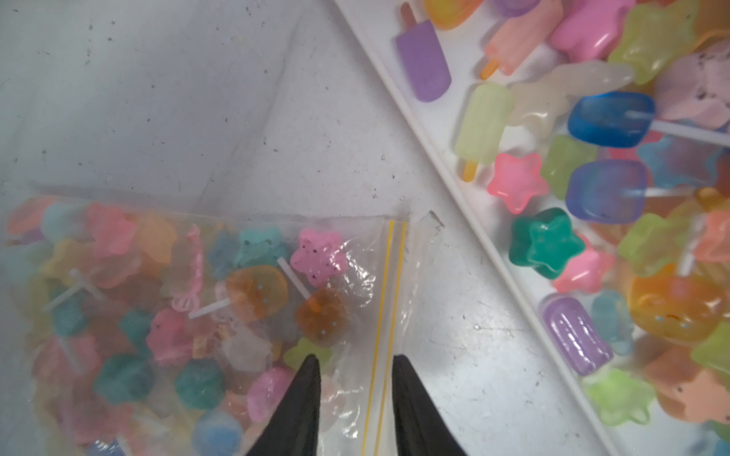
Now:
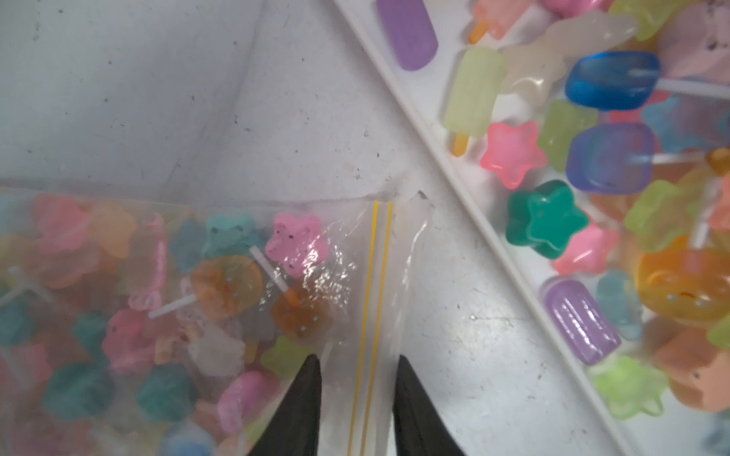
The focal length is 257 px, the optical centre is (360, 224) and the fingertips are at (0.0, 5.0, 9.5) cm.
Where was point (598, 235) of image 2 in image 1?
[594, 258]
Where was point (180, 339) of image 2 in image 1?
[214, 338]
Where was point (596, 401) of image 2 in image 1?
[588, 409]
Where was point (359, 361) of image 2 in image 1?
[373, 365]
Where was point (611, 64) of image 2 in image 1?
[610, 104]
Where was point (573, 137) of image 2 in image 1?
[573, 169]
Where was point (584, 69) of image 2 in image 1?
[585, 108]
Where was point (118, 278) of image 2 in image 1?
[161, 281]
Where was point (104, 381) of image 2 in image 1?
[148, 371]
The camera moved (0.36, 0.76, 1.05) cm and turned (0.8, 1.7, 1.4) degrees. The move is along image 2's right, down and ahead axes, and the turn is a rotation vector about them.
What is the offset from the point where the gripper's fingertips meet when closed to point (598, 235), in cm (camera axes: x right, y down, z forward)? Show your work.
In image 1: (594, 258)
Lens distortion: small, but non-square pixels can throw off triangulation
Depth by eye ~ 8.5 cm
Right of the camera = (x - centre x) * depth / focal length = (598 - 360) * 8.5 / 257 = 7.9 cm
Down from the camera = (y - centre y) * depth / focal length = (235 - 224) * 8.5 / 257 = 0.4 cm
Offset = (right, down, depth) - fingertips = (7.9, 0.4, 8.5) - (0.0, 5.0, 9.5) = (7.9, -4.6, -1.0) cm
Would closing now pinch that exact spot? no
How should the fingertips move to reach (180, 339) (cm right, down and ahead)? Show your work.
In image 1: (214, 338)
Lens distortion: small
Corrected for the turn = (214, 338) rotated by (-0.8, -1.7, -1.4) degrees = (206, 348)
Parallax in x = 206 - 180 = 26 px
Pixels from centre = 206 - 360 = -154 px
Depth = (focal length * move right - pixels from centre * move ahead) / parallax = (257 * 0.36 - (-154) * 1.05) / 26 = (92.52 - (-161.7)) / 26 = 254.22 / 26 = 9.8 cm
Right of the camera ~ -6.9 cm
Down from the camera ~ 4.1 cm
Offset = (right, down, depth) - fingertips = (-6.9, 4.1, 9.8) - (0.0, 5.0, 9.5) = (-6.9, -0.9, 0.3) cm
Would closing now pinch that exact spot? no
